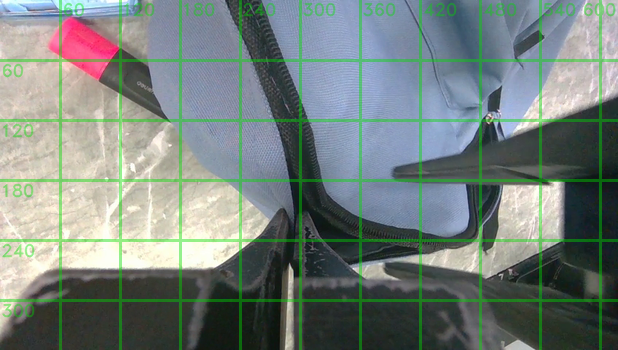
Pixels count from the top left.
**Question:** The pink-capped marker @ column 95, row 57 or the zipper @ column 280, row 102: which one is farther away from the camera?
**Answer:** Probably the pink-capped marker.

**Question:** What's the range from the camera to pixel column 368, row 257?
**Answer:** Roughly 7.0 inches from the viewpoint.

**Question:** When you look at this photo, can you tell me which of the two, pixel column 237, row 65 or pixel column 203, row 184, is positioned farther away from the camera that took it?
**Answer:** Pixel column 203, row 184, by depth.

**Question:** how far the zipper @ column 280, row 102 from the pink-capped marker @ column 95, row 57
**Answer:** My estimate is 6.5 inches.

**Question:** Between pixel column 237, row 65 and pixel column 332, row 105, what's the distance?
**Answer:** Around 2.0 inches, point to point.

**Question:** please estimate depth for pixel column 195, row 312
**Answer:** Maybe 1.2 inches.

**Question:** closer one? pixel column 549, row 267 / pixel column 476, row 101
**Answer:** Pixel column 476, row 101 is closest.

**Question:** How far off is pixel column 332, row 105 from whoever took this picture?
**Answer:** Maybe 6.1 inches.

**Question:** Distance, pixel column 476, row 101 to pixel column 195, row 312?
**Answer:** That's roughly 11.4 inches.

